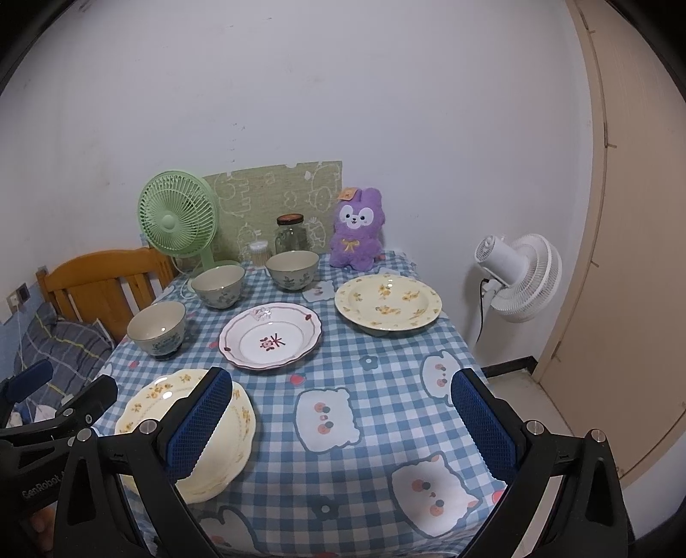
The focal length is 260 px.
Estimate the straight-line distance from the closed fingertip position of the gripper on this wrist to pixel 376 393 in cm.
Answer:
23.9

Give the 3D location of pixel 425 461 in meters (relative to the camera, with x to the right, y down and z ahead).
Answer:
(0.095, 0.188, 0.246)

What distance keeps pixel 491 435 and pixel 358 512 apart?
216 mm

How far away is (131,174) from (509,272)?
3.885 feet

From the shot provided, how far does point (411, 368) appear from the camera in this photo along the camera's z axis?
377mm

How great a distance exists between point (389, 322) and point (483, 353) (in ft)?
2.992

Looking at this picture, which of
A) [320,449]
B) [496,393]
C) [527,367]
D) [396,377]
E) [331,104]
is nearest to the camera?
[320,449]

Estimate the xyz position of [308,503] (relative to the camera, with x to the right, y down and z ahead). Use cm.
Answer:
(-3.4, 21.5, 20.9)

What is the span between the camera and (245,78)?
1.624ft

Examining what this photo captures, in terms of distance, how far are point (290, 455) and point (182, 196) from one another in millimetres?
512

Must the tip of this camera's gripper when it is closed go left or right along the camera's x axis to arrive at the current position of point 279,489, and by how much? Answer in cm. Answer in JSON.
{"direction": "left", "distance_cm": 6.7}

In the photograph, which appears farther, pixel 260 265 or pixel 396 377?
pixel 260 265

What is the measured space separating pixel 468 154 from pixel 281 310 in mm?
690

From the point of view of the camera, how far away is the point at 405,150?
64.4cm

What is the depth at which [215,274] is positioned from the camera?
0.568 metres

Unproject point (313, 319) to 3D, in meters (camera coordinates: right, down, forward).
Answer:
(-0.047, 0.041, 0.450)

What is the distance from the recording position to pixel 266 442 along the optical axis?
0.905 ft

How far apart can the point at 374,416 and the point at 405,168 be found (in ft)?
2.105

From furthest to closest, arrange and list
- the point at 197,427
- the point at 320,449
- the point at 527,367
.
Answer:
1. the point at 527,367
2. the point at 320,449
3. the point at 197,427

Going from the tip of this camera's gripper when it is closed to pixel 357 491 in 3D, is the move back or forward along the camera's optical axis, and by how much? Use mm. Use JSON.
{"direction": "forward", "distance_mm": 92}

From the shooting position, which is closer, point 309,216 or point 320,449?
point 320,449

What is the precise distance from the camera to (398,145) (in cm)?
63.6

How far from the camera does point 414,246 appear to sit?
0.794m

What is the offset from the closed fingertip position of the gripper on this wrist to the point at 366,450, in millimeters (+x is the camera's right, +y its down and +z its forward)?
(29, 143, 138)

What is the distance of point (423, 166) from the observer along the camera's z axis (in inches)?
26.40

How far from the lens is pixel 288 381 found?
367 mm

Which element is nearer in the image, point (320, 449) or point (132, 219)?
point (320, 449)
